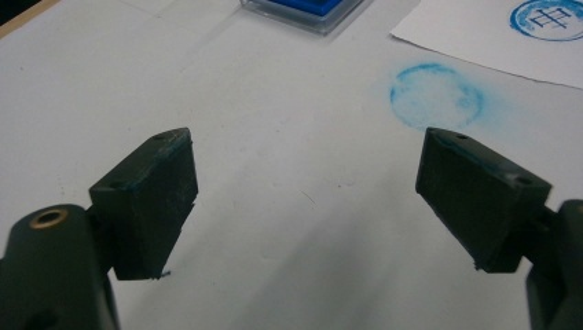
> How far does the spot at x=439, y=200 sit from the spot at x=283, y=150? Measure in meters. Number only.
0.086
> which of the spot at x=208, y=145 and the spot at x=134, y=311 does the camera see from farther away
spot at x=208, y=145
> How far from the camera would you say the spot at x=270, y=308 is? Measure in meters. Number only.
0.119
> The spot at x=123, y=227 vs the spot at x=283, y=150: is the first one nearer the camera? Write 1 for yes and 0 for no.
1
